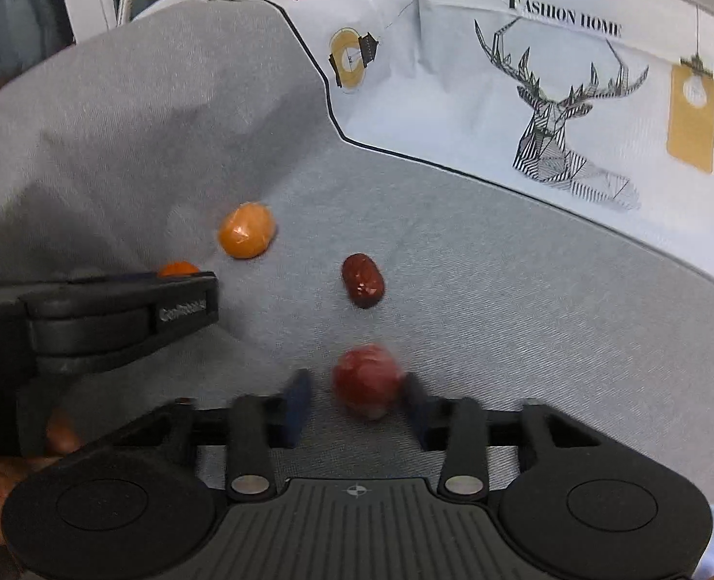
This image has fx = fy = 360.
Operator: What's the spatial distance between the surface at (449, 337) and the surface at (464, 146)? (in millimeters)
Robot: 199mm
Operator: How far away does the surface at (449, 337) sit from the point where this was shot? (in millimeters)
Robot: 186mm
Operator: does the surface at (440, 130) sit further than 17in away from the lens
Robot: no
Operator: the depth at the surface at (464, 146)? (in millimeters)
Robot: 301mm
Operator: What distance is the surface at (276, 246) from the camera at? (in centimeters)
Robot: 24cm
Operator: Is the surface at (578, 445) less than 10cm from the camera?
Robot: yes
